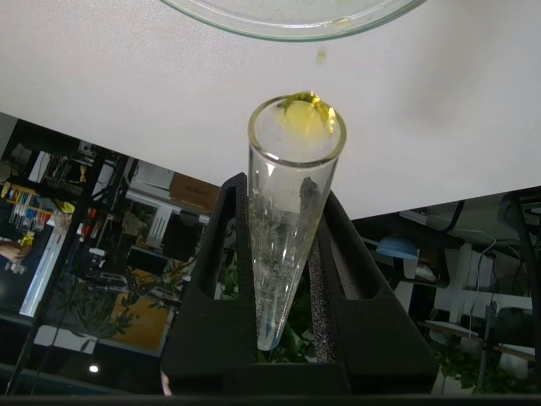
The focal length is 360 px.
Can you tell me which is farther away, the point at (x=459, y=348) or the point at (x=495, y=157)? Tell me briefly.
The point at (x=459, y=348).
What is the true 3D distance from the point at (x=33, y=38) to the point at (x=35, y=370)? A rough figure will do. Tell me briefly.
Roughly 349 cm.
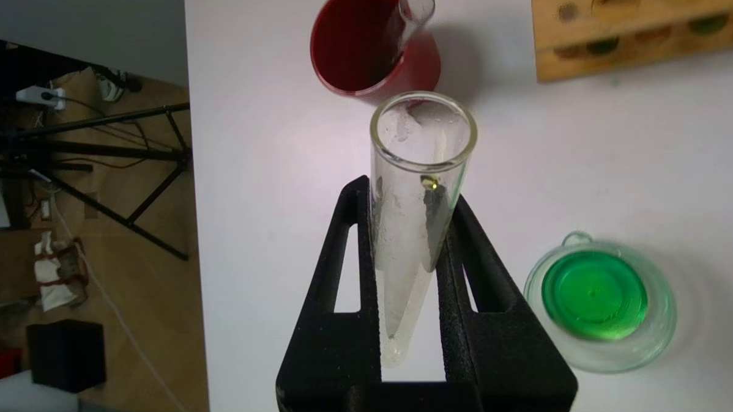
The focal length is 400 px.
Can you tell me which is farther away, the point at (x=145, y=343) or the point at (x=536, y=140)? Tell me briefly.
The point at (x=145, y=343).
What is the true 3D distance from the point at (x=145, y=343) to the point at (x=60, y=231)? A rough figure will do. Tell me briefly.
Roughly 86 cm.
